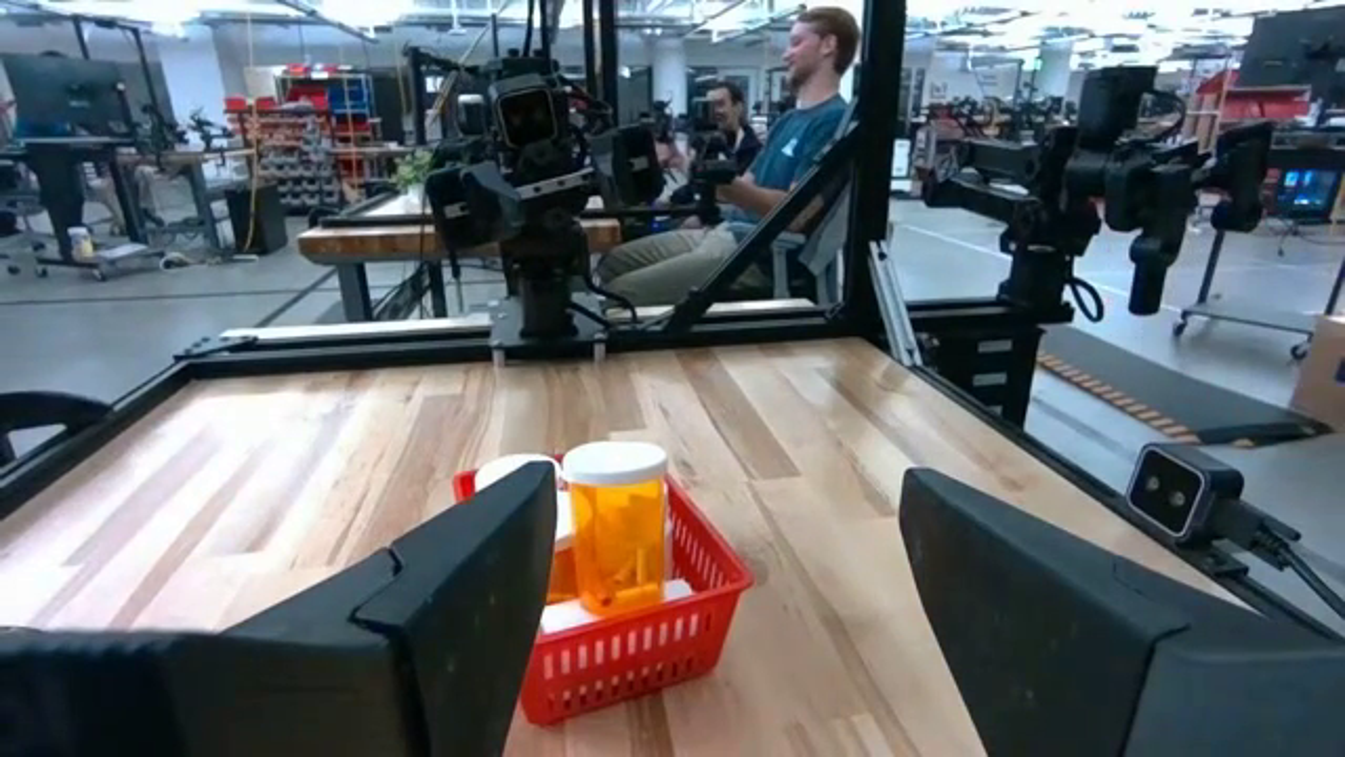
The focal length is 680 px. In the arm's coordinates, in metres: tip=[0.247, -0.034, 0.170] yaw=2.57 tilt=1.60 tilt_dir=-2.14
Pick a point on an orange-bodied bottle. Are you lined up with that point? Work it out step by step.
Orange-bodied bottle: at (614, 526)
Going straight down, the gripper lands: below the picture
Error right in the picture ≈ -0.039 m
Error up in the picture ≈ 0.152 m
Picture right, in the arm's axes = (cos(yaw), sin(yaw)) = (cos(2.57), sin(2.57)) = (-0.841, 0.541)
Picture up, in the arm's axes = (-sin(yaw), cos(yaw)) = (-0.541, -0.841)
Move = error right × picture right + error up × picture up = -0.039 × (-0.841, 0.541) + 0.152 × (-0.541, -0.841) = (-0.049, -0.149) m
Target = tip + move = (0.247, -0.034) + (-0.049, -0.149) = (0.198, -0.183) m
Distance to move = √((-0.049)² + (-0.149)²) = 0.157 m
Lined up (within 0.02 m)? 0.157 ≥ 0.02, so no
